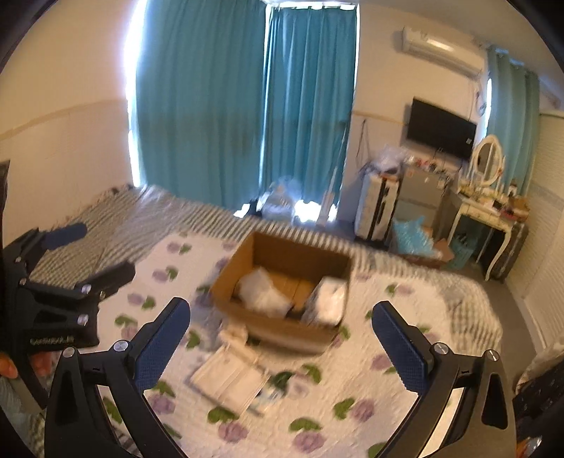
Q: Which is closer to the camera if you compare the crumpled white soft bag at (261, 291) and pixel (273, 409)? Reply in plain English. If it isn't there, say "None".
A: Pixel (273, 409) is in front.
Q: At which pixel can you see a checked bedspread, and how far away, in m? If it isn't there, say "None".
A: None
